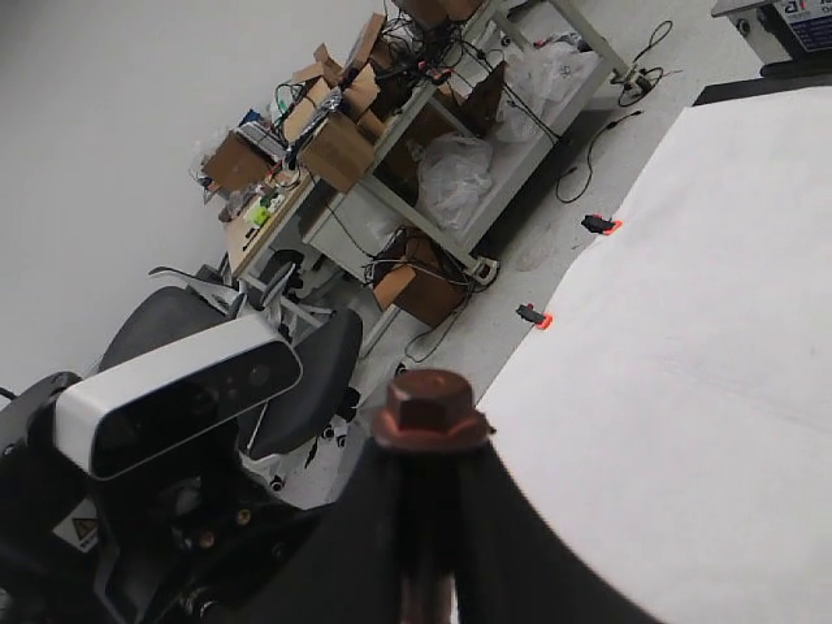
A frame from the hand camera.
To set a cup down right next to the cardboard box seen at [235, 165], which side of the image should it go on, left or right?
left
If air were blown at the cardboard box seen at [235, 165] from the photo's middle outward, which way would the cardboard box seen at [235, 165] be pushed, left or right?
left
